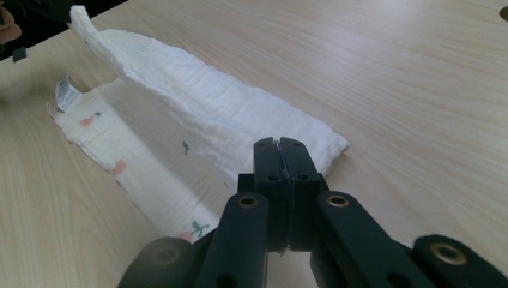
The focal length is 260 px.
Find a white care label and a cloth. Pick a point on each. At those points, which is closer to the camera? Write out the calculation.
White care label: at (67, 93), depth ≈ 32.9 cm
Cloth: at (174, 142), depth ≈ 24.0 cm
Comparison: 24.0 < 32.9
Answer: cloth
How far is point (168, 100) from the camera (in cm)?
19.9
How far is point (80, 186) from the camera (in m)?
0.228
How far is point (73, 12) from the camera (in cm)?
23.8
